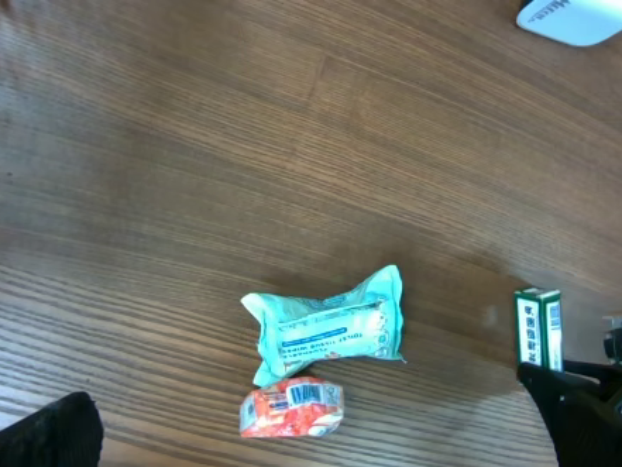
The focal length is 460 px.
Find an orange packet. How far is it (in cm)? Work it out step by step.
Location: (289, 409)
Edges: (241, 407), (342, 407)
Apparent size = 342 - 241 = 101 px
Actual size ≈ 7.3 cm
Distance = focal length × actual size / apparent size = 460 × 7.3 / 101 = 33.2 cm
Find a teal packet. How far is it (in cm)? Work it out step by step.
Location: (346, 325)
Edges: (260, 339), (400, 311)
Apparent size = √((400 - 260)² + (339 - 311)²) = 143 px
Actual size ≈ 10.6 cm
Distance = focal length × actual size / apparent size = 460 × 10.6 / 143 = 34.1 cm
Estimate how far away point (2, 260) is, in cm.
30.9
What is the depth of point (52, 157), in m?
0.310
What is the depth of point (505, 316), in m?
0.427
